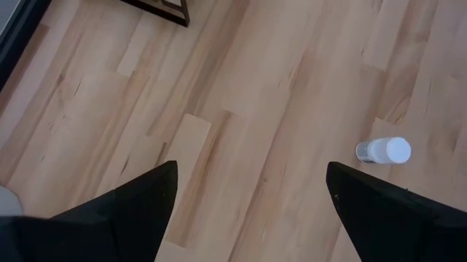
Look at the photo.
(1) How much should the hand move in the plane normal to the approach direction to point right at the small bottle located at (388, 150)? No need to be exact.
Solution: 0.18 m to the right, 0.07 m down
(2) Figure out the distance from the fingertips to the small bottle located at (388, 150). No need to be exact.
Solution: 0.26 m
